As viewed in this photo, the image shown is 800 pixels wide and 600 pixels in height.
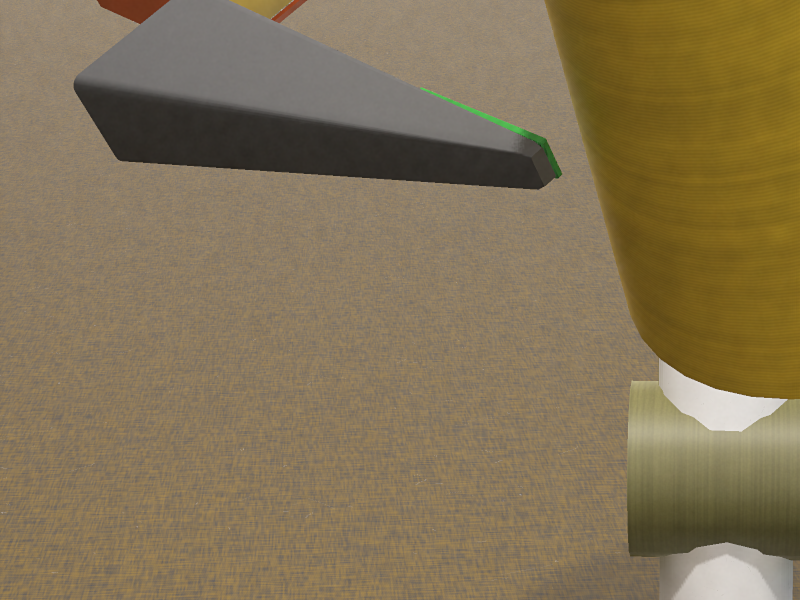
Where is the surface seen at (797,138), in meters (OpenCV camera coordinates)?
(0.058, -0.024, 0.330)

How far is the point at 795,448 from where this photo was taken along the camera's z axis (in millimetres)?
888

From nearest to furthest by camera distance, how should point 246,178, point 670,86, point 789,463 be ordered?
point 670,86, point 789,463, point 246,178

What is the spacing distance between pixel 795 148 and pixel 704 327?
0.040 m

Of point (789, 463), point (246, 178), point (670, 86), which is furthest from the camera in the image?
point (246, 178)

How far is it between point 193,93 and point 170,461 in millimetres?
1005

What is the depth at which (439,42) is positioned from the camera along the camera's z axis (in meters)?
3.767

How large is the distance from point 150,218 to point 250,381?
666 millimetres

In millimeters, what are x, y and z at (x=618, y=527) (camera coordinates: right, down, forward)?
(120, 125, 1236)

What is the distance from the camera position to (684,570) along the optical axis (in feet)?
3.000

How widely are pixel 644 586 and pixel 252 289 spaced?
783 mm

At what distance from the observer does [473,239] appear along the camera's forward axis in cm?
206.2

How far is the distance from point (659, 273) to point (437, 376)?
121.4 cm

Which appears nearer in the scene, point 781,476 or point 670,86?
point 670,86

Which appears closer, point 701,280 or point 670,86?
point 670,86

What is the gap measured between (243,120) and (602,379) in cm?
118.1

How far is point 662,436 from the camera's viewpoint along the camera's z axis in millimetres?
897

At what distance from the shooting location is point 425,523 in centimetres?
125.2

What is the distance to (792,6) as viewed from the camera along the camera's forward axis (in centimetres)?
31.9

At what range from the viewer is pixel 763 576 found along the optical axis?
2.982 feet

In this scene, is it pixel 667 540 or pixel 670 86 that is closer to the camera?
pixel 670 86

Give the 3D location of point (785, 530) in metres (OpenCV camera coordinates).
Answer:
(0.152, 0.091, 0.893)

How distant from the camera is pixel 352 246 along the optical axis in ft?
6.702
